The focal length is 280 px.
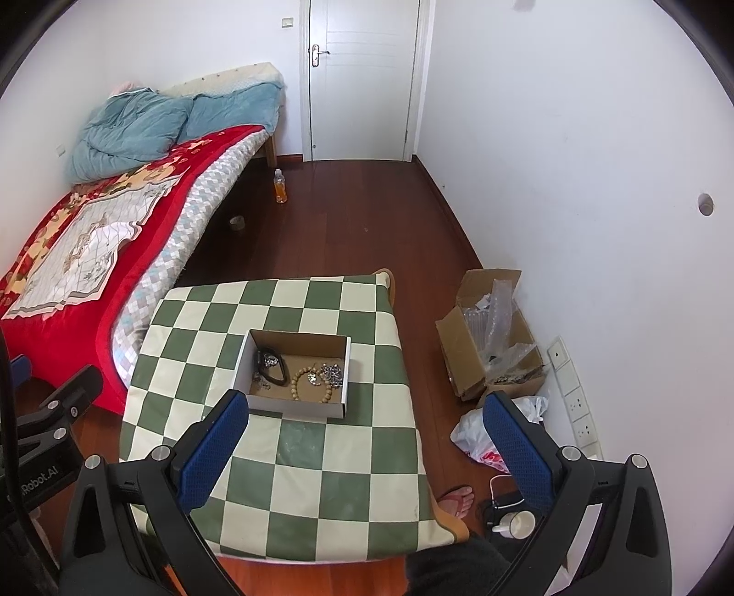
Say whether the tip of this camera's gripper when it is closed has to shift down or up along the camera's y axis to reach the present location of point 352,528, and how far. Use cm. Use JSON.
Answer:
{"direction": "down", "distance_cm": 27.9}

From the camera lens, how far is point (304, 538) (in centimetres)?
30.7

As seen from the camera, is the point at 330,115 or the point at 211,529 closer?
the point at 211,529

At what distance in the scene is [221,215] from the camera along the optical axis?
155.9 centimetres

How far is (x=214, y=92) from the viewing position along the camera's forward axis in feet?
4.50

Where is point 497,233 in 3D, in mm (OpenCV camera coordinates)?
(558, -330, 1067)

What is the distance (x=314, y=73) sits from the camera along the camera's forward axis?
1.50 meters

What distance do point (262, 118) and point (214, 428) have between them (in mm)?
2016

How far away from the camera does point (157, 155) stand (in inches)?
47.31

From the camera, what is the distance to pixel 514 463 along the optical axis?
0.251 ft

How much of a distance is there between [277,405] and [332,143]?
7.245ft

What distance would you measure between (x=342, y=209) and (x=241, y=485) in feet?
5.06

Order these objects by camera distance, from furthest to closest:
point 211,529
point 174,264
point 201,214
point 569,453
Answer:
point 201,214, point 174,264, point 211,529, point 569,453

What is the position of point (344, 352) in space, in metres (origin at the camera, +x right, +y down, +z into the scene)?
(-0.036, 0.070, 0.487)

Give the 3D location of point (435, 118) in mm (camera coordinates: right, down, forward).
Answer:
(482, -1322, 1567)

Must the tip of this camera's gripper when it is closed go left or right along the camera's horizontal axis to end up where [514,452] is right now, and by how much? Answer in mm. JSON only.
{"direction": "right", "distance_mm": 50}

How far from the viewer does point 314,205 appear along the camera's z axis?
5.374 ft

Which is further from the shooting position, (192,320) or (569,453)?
(192,320)

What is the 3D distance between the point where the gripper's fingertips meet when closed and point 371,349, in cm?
39.3

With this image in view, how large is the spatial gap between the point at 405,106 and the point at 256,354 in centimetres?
217.5

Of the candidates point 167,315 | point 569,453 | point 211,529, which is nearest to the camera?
point 569,453

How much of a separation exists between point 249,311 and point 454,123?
4.994ft

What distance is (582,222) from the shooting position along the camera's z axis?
579 mm

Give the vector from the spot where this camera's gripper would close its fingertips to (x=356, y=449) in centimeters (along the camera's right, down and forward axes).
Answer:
(-1.4, 17.8, 27.4)

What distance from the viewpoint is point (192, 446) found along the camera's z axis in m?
0.07

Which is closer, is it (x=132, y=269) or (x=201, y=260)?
(x=132, y=269)

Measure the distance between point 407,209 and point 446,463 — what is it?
4.646 feet
